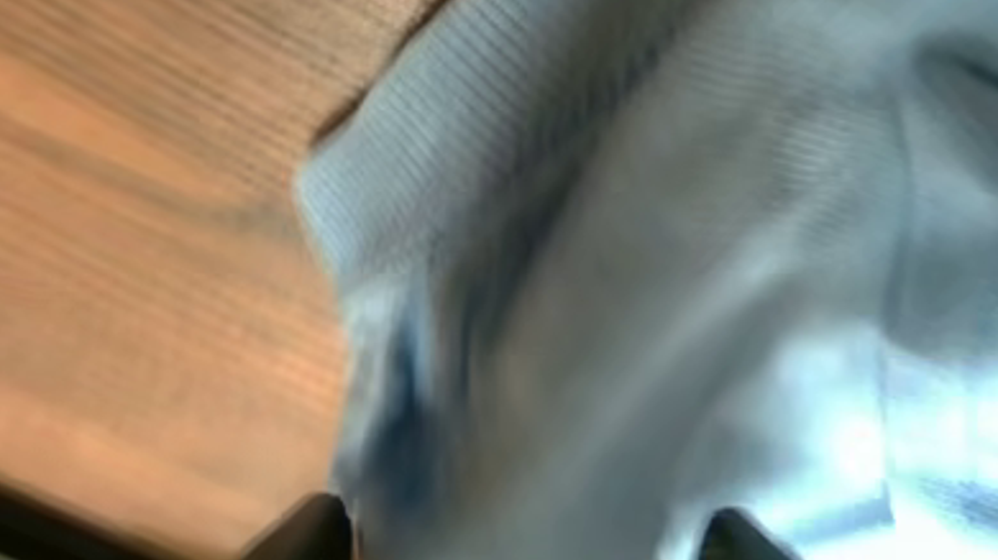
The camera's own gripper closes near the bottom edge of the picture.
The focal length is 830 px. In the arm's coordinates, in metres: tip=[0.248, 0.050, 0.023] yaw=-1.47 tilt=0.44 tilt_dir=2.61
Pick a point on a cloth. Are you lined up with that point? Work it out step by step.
Cloth: at (825, 195)
Where the gripper would land: (582, 339)
Gap right in the image ~ 0.024 m
Gap up in the image ~ 0.035 m
Image right, in the arm's axes = (cos(yaw), sin(yaw)) = (cos(-1.47), sin(-1.47)) = (0.101, -0.995)
Image up, in the arm's axes = (-sin(yaw), cos(yaw)) = (0.995, 0.101)
Move = gap right * image right + gap up * image up = 0.024 * (0.101, -0.995) + 0.035 * (0.995, 0.101) = (0.037, -0.020) m
Goal = tip + move = (0.248, 0.050) + (0.037, -0.020) = (0.285, 0.030) m
Distance to move = sqrt(0.037**2 + (-0.020)**2) = 0.042 m
Lined up (within 0.02 m)? 0.042 >= 0.02, so no
